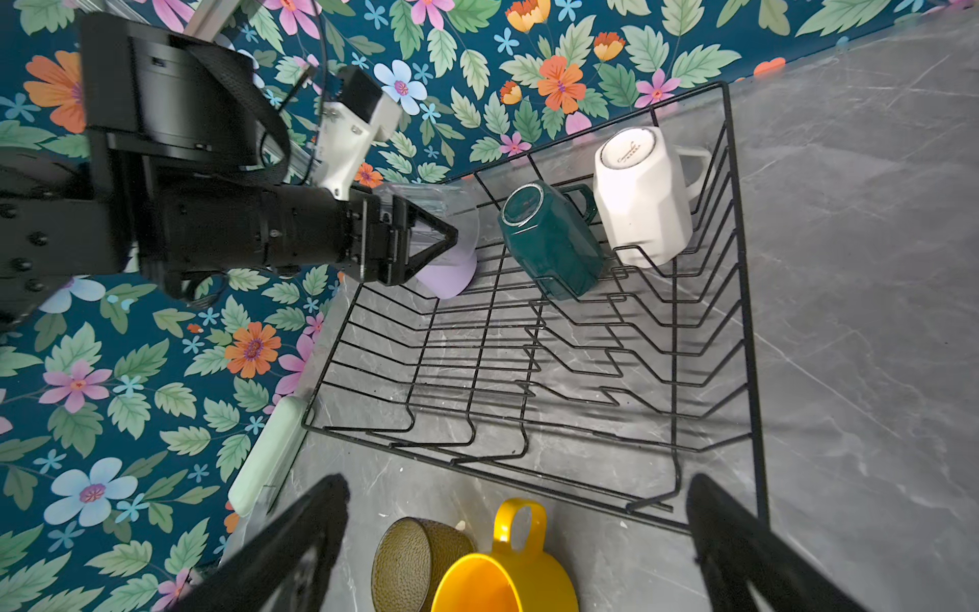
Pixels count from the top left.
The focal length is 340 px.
Suppose a check flags an error unless the plain white mug sits right of the gripper from the camera's view. Would the check pass? Format: JSON
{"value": "yes"}
Which way should I slide the crop box to centre the plain white mug, right or left? Format: JSON
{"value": "right"}
